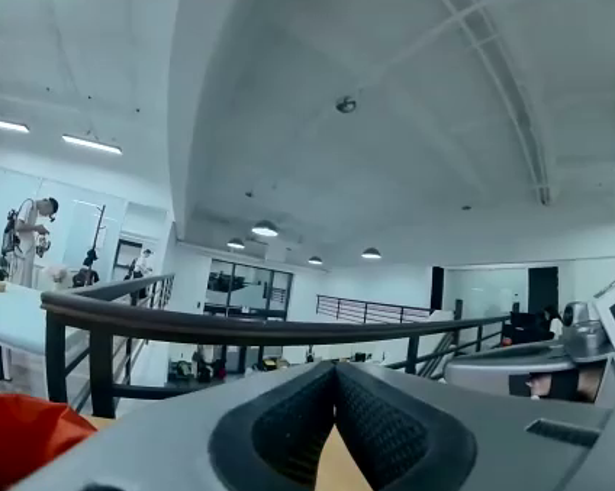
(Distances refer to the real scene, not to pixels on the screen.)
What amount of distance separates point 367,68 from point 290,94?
0.990 m

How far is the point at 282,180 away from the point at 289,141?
3.576ft

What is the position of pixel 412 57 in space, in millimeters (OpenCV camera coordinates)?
(1033, -1992, 1730)

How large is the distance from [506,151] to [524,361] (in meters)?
4.091

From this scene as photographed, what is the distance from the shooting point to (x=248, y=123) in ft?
9.998

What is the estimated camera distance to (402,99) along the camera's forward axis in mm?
2257

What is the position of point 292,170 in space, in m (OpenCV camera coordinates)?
(-0.295, -1.404, 3.995)

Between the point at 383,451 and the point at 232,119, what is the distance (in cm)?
368.7

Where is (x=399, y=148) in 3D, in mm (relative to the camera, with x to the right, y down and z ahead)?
(1389, -1519, 3053)

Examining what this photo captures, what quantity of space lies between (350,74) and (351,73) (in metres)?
0.026

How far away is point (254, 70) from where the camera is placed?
2.189m

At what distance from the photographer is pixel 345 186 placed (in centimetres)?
421.6

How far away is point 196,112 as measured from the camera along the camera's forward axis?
1.300 meters

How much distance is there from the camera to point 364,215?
5.128 metres

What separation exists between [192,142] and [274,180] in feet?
8.981

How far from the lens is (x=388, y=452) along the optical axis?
0.190 feet

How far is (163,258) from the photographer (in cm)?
412.1

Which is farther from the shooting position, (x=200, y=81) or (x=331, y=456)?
(x=200, y=81)

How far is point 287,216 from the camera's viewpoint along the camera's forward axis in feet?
18.606

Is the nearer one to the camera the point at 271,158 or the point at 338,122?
the point at 338,122

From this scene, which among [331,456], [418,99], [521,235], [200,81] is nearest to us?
[331,456]

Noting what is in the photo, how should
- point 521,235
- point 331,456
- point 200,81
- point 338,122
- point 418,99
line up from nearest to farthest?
point 331,456 → point 200,81 → point 418,99 → point 338,122 → point 521,235

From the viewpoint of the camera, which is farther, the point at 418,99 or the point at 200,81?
the point at 418,99
